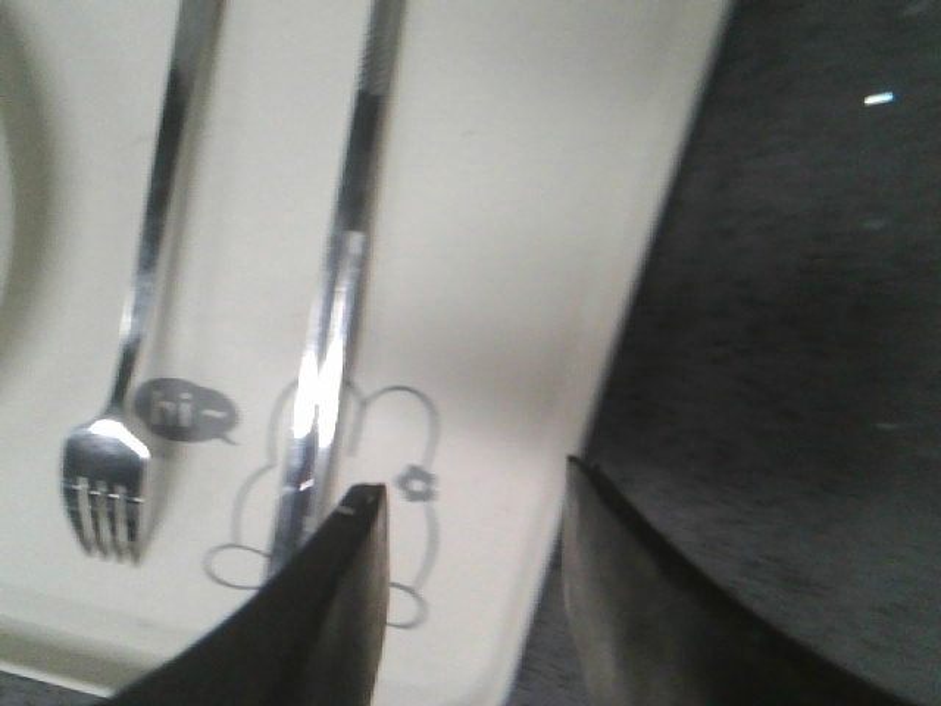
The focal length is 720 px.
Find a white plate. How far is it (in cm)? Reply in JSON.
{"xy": [540, 111], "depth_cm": 19.2}
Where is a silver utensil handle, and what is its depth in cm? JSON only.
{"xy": [318, 400], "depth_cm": 21.0}
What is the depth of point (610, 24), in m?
0.187
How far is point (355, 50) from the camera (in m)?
0.194
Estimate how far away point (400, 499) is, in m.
0.213
